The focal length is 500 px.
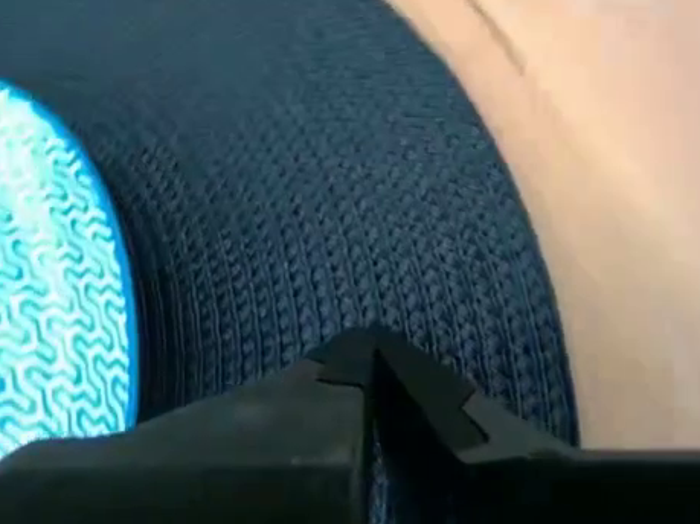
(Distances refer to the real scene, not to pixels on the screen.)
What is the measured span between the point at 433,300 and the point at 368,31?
73 mm

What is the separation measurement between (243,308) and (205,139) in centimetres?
4.8

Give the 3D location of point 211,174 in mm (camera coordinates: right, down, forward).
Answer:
(-37, -23, 130)

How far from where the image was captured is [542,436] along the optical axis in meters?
0.062

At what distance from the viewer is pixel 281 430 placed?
0.201ft

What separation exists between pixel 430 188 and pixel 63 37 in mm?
124

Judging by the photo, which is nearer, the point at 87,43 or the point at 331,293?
the point at 331,293

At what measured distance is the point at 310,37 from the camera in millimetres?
133

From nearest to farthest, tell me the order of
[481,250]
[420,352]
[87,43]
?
[420,352]
[481,250]
[87,43]

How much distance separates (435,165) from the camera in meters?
0.120

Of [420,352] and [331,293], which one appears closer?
[420,352]

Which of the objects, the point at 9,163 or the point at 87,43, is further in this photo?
the point at 87,43

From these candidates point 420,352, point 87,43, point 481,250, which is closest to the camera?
point 420,352

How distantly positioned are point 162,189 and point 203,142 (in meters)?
0.017

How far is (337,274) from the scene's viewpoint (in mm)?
118

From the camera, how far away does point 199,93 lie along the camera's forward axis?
0.446ft

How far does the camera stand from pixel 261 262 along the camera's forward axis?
0.400 feet

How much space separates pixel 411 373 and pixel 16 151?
119 millimetres

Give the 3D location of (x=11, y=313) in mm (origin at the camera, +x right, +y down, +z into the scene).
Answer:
(-84, 13, 119)

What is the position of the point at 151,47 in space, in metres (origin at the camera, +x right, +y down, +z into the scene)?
(-0.058, -0.063, 0.143)

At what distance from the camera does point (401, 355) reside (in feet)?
0.292

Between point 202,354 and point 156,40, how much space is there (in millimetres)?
93

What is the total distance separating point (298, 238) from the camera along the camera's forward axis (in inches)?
4.79
